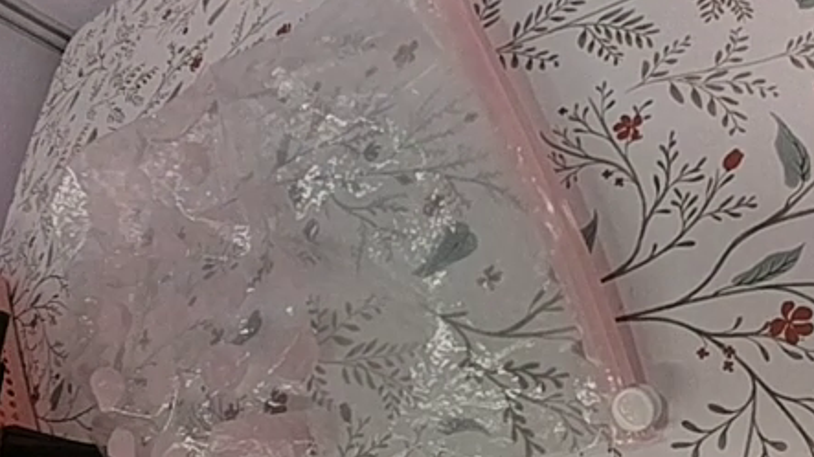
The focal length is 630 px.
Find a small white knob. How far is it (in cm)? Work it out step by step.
Pixel: (638, 406)
Edge pixels: (612, 409), (662, 409)
Size in pixels = 662 - 612 = 50 px
True size ≈ 1.8 cm
Depth = focal length * true size / size in pixels = 630 * 1.8 / 50 = 22.7 cm
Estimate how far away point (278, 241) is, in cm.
33.6
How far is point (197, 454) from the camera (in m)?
0.328
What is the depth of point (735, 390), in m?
0.208
